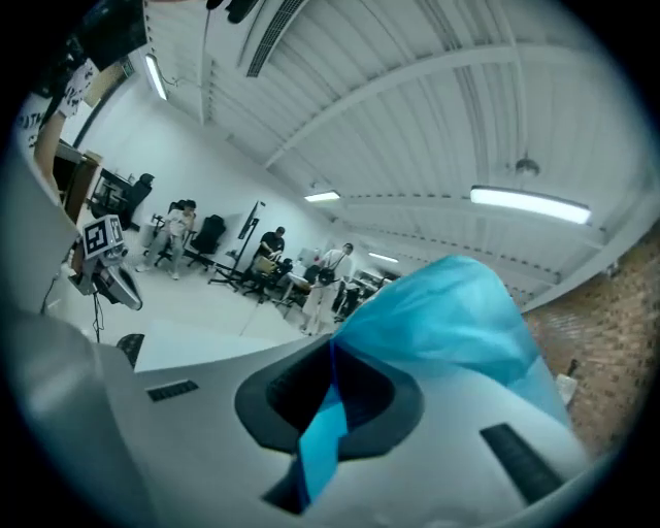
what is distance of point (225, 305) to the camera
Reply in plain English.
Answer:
In this image, the depth of point (225, 305) is roughly 2.101 m.
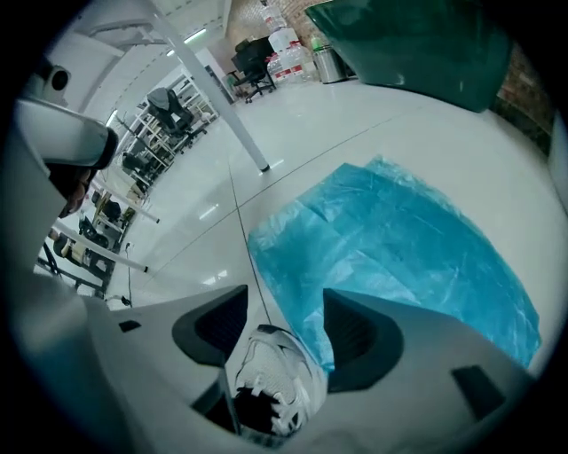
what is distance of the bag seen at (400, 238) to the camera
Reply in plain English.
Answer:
In this image, the depth of the bag seen at (400, 238) is roughly 0.158 m.
